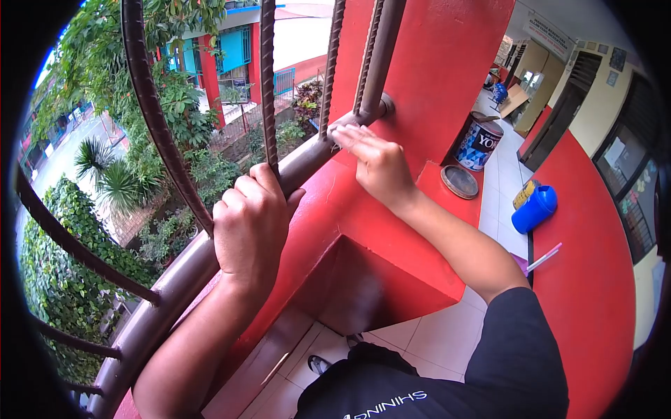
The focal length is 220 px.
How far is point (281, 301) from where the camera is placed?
0.255 metres

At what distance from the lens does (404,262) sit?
31.3cm

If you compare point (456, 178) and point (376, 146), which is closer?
point (376, 146)

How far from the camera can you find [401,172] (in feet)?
0.932

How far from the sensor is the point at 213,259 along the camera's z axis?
189 mm

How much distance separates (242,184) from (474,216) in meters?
0.425

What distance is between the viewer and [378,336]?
51.24 inches

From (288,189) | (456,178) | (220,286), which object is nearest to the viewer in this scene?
(220,286)

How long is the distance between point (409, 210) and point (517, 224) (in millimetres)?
2674

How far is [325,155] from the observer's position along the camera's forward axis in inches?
11.78

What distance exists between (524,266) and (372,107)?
260.0 cm

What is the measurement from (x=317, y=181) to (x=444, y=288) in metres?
0.284

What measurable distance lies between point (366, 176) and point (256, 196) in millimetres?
156

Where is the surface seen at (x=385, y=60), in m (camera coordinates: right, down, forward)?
(0.072, -0.251, 0.298)

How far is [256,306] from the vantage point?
0.624ft

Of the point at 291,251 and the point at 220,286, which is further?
the point at 291,251

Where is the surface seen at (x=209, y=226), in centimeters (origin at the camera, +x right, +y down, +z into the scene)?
(-12.8, 1.7, 17.6)

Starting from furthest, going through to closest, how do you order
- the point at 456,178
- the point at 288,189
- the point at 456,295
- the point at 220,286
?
the point at 456,178
the point at 456,295
the point at 288,189
the point at 220,286

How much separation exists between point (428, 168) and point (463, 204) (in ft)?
0.382

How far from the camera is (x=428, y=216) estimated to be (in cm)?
28.8

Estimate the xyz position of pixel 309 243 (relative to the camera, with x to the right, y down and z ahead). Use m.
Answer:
(-0.050, 0.052, 0.310)

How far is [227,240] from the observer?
0.178 metres
